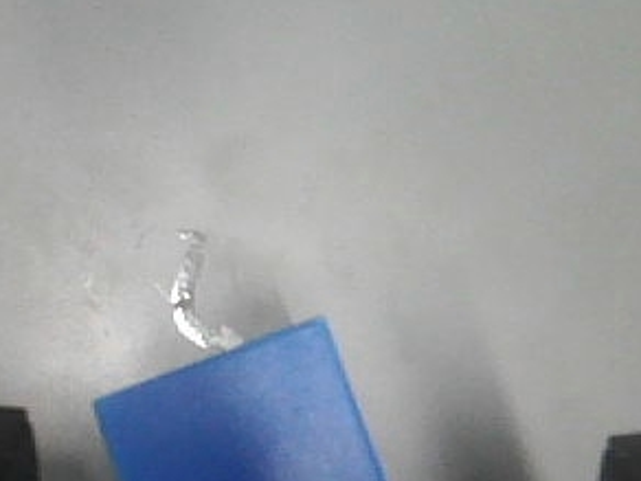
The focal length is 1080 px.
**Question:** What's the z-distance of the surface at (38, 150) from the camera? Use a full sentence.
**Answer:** The distance between the lens and the surface at (38, 150) is 19.0 cm.

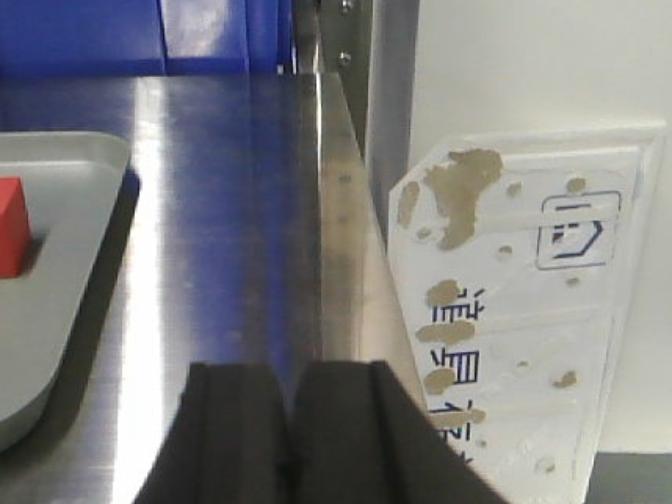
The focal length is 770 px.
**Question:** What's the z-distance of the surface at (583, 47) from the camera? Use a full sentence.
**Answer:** The distance between the lens and the surface at (583, 47) is 82.7 cm.

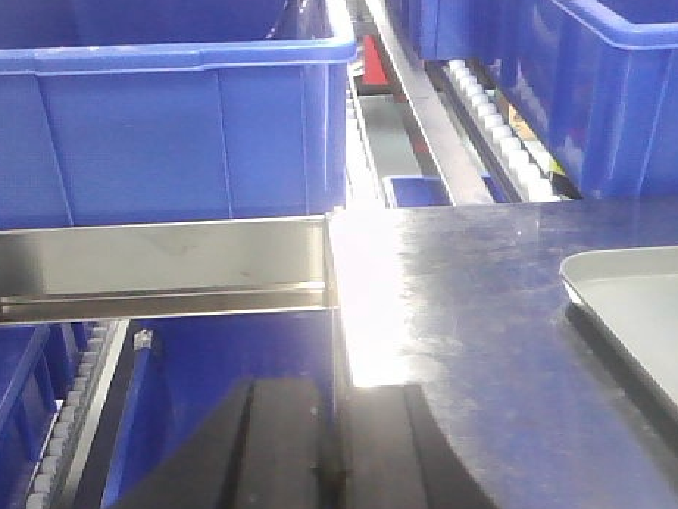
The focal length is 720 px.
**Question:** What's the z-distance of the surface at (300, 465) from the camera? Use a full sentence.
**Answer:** The distance between the lens and the surface at (300, 465) is 9.6 cm.

